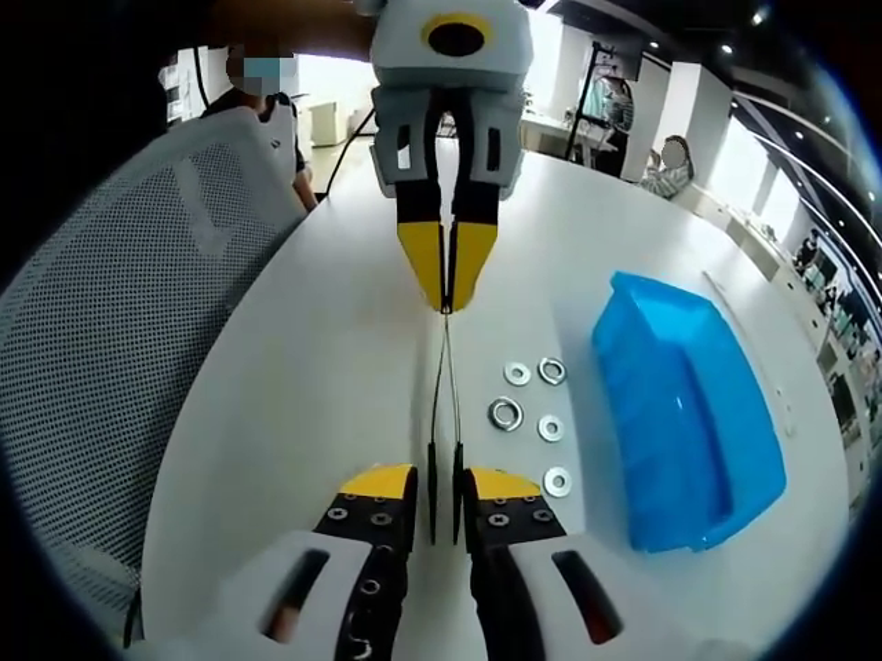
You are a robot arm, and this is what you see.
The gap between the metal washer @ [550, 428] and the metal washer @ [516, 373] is 0.02 m.
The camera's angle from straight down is 42 deg.
